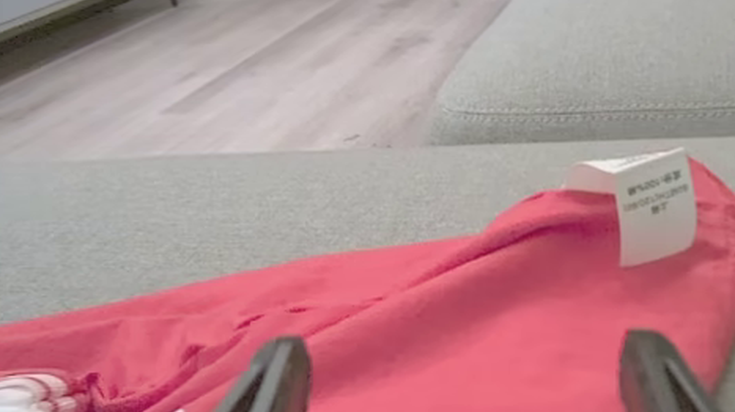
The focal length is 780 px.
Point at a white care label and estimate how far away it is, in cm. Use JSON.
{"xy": [644, 180], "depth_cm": 22.9}
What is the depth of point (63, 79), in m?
2.22
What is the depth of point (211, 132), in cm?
166.1
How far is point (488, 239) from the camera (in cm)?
23.3
